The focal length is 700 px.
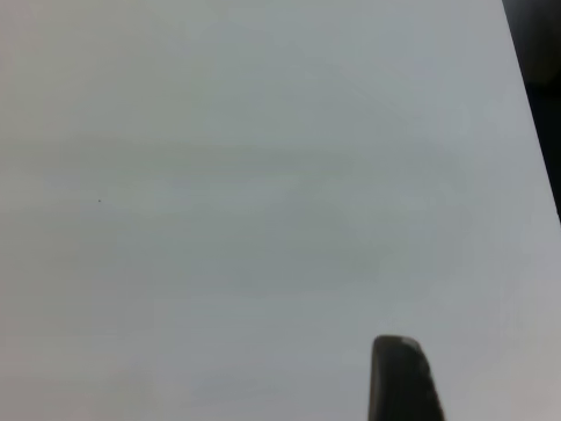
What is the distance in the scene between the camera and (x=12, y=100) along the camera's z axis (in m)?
0.55

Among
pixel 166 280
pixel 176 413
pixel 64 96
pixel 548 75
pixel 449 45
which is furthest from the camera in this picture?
pixel 548 75

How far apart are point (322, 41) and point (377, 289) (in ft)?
0.76

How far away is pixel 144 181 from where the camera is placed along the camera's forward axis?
0.53 metres

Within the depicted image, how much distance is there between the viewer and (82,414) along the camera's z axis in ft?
1.47

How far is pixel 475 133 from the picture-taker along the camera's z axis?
57.8 cm

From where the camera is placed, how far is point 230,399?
46.0 cm

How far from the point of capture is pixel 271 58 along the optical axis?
0.60 meters

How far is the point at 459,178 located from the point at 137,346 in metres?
0.28

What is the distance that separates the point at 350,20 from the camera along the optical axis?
0.63 metres

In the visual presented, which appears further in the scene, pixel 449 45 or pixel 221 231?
pixel 449 45

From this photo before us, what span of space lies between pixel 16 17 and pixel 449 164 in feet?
1.25

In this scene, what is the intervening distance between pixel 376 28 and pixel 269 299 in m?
0.27

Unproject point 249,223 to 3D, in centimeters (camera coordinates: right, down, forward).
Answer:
(-2.3, 0.9, 52.1)

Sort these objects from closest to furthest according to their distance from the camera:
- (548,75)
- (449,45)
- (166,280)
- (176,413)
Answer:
(176,413) → (166,280) → (449,45) → (548,75)

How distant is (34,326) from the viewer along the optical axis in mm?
470

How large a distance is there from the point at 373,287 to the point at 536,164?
0.18m

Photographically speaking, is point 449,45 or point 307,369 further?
point 449,45

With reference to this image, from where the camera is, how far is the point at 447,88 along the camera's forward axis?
1.961 feet

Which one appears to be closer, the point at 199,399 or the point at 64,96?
the point at 199,399

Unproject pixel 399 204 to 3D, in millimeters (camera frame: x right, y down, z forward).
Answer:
(90, -4, 540)

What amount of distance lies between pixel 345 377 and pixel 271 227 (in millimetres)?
120

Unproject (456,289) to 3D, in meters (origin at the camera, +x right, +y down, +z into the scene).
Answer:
(0.125, 0.056, 0.511)
